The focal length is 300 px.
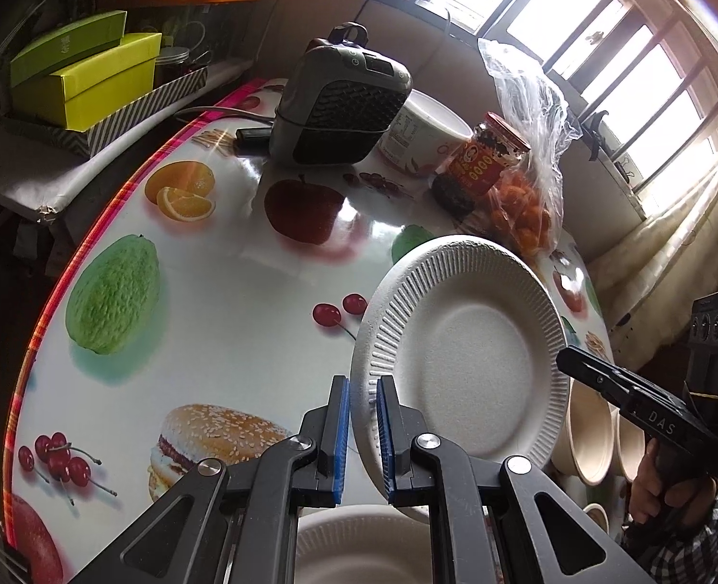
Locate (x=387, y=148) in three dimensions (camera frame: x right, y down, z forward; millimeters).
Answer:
(37, -189, 354)

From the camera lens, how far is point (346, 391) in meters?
0.109

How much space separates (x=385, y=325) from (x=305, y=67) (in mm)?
201

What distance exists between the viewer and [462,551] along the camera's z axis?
0.037 meters

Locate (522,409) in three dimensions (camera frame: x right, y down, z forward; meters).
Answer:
(0.105, 0.074, 0.156)

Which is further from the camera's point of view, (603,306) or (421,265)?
(603,306)

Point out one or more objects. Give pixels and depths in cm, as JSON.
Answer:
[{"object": "white ribbed paper plate", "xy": [472, 353], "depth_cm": 15.7}, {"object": "grey heater", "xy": [338, 118], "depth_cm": 22.4}, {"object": "fruit-print table", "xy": [209, 295], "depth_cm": 17.9}, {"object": "white tub", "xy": [424, 132], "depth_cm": 30.6}]

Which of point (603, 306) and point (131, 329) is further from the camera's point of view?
point (603, 306)

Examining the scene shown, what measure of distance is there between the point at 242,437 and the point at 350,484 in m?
0.072

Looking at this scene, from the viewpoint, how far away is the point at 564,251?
488mm

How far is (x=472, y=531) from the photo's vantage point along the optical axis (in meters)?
0.042

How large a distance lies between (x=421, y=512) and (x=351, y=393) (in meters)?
0.070

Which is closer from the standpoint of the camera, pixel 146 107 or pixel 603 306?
pixel 146 107

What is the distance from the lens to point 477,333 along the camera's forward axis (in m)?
0.163

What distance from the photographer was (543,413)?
0.157m

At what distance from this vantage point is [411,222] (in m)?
0.307

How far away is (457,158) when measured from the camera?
0.318m

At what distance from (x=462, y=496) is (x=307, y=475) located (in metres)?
0.040
